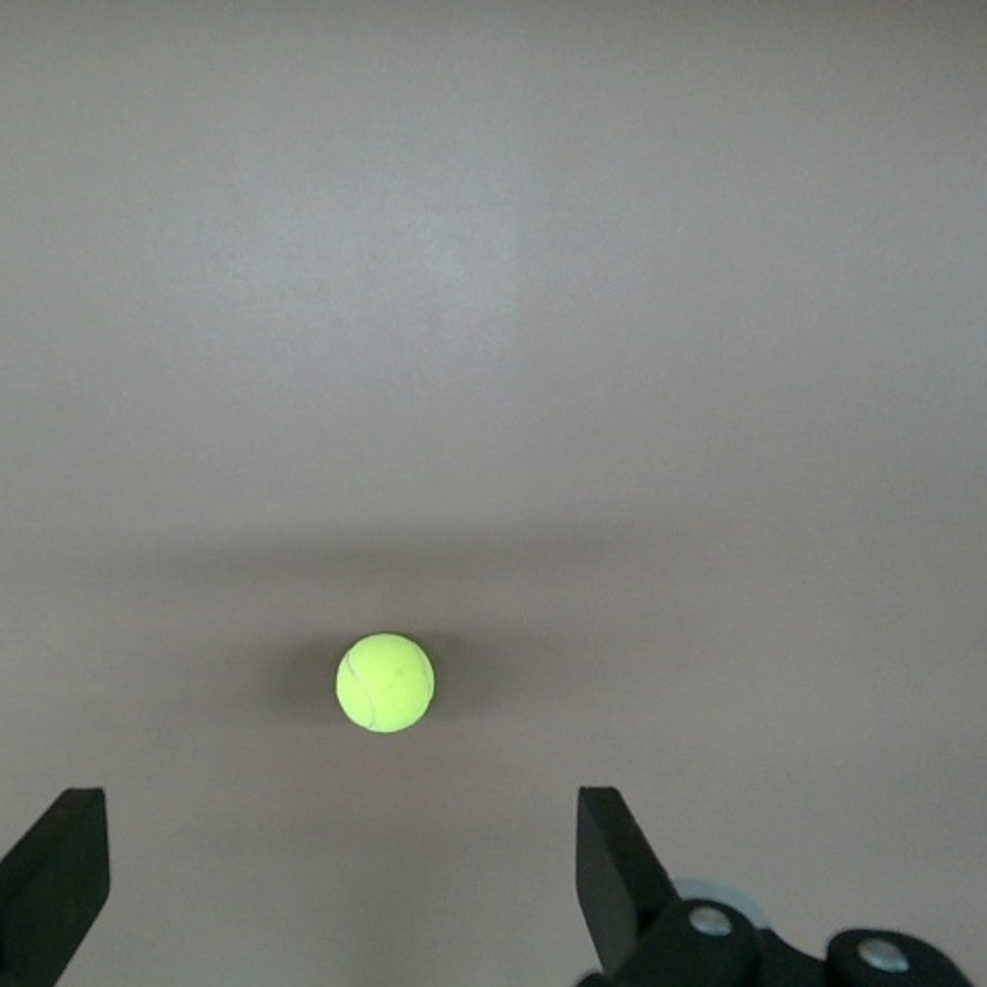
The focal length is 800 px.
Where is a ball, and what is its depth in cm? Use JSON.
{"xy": [385, 677], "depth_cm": 50.3}
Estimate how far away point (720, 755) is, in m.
0.562
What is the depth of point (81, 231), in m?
0.501
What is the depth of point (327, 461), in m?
0.527
